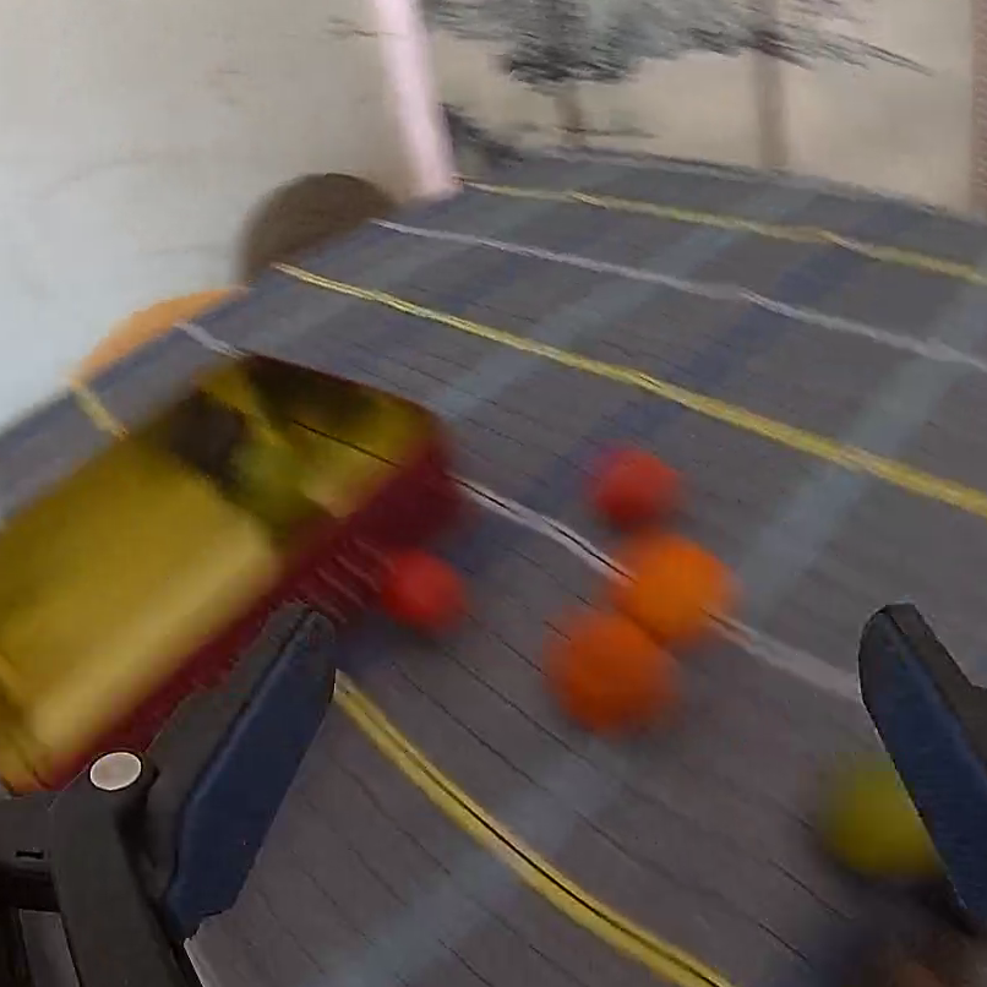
The estimated width of the red fruit at pixel [632, 491] is three centimetres.
The distance between the camera and the green fruit at pixel [870, 822] comes out to seventeen centimetres.
